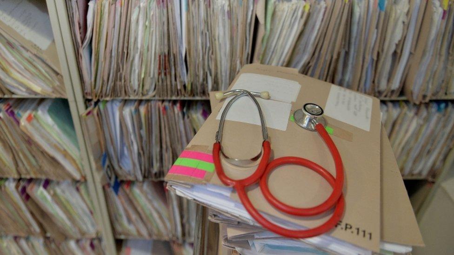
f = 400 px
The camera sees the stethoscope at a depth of 51.0 cm.
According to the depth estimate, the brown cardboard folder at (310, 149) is 54.9 cm from the camera.
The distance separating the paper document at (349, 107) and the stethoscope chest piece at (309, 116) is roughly 8.8 cm.
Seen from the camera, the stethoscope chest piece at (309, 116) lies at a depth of 58.5 cm.
